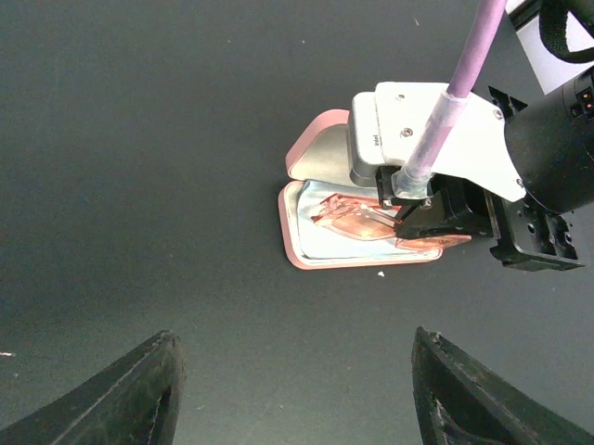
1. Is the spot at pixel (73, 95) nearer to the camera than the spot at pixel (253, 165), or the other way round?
spot at pixel (73, 95)
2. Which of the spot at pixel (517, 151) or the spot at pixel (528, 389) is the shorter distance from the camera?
spot at pixel (517, 151)
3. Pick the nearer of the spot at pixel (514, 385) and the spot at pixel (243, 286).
spot at pixel (243, 286)
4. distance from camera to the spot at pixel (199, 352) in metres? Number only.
0.223
